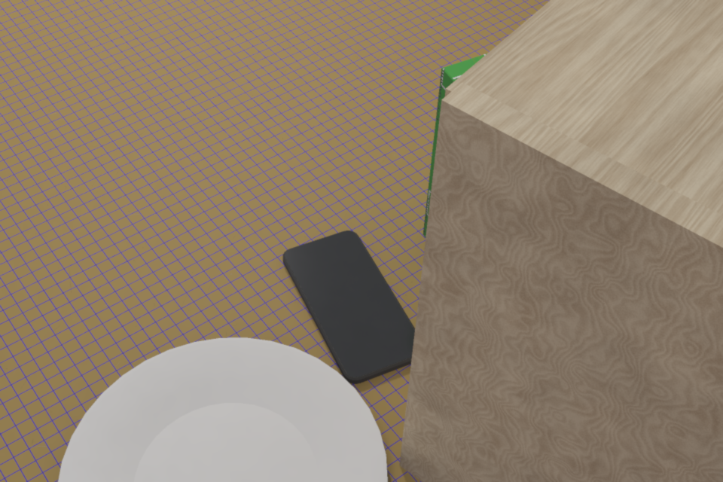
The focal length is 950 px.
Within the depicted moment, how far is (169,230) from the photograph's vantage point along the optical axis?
836mm

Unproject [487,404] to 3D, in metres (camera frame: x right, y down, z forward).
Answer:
(0.075, 0.096, 0.563)

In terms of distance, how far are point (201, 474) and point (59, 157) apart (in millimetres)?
365

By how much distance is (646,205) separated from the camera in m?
0.392

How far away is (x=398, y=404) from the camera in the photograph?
72.6 cm

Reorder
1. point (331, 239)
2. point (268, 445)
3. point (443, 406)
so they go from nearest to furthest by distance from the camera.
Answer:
1. point (443, 406)
2. point (268, 445)
3. point (331, 239)

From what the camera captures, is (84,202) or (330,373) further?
(84,202)

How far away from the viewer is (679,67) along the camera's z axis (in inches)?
17.87

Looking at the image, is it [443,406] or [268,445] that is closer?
[443,406]

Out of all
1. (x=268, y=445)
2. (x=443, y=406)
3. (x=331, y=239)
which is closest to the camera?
(x=443, y=406)

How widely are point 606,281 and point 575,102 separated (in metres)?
0.083

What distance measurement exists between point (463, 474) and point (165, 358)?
244mm

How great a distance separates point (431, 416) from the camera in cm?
61.6

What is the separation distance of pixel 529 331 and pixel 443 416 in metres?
0.135

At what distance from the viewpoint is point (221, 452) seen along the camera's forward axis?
691mm

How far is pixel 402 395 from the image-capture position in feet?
2.400

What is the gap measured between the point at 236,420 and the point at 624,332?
13.85 inches

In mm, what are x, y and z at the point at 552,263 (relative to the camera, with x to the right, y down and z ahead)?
(90, 11, 451)

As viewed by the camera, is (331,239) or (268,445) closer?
(268,445)

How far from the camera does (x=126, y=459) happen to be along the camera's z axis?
0.682 m

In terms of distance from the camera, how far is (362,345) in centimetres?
75.1

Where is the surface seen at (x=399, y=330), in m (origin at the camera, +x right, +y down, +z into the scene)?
(0.030, 0.072, 0.761)

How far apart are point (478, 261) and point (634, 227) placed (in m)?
0.102
